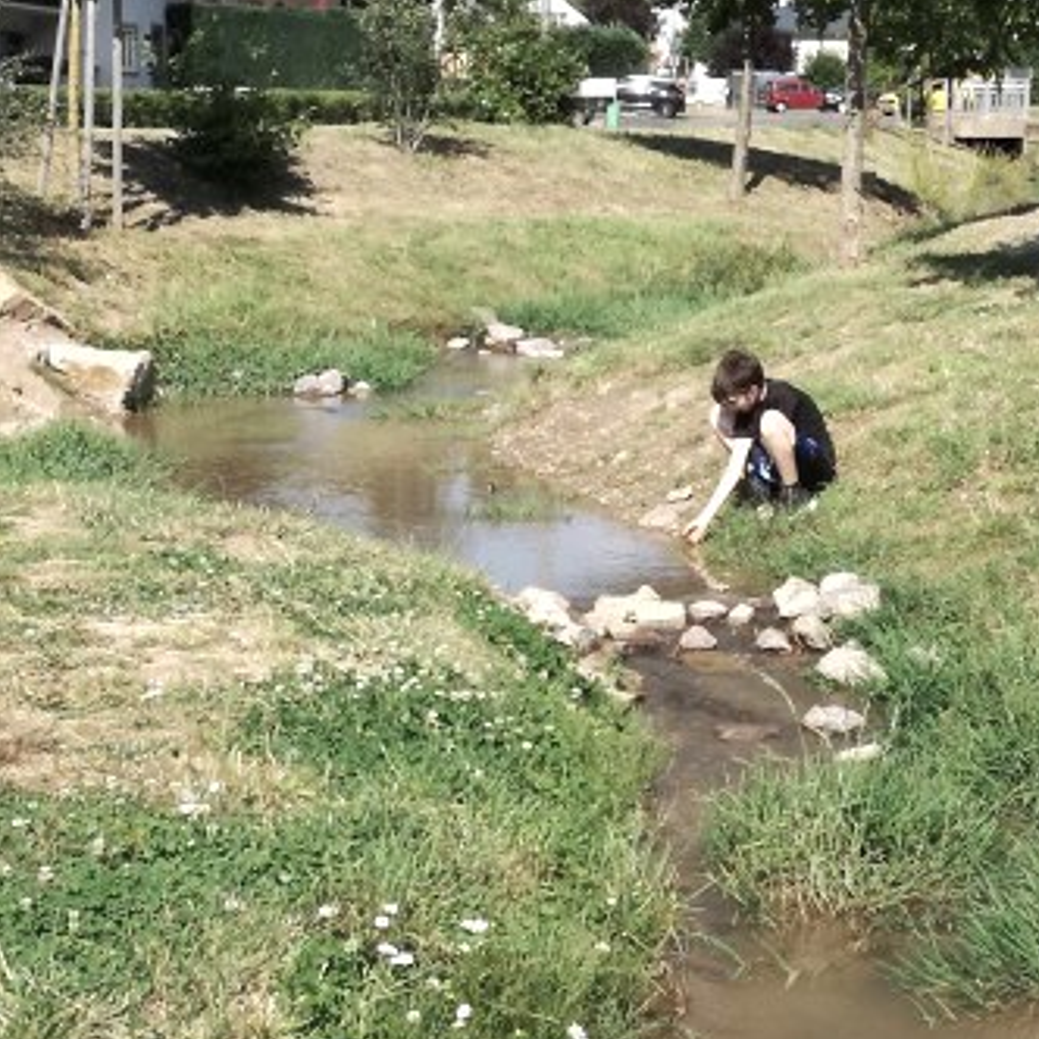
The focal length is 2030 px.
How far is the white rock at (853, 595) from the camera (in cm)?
1009.8
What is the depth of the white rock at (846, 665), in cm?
919.5
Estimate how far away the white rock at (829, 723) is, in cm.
856.2
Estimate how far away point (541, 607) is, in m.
10.164
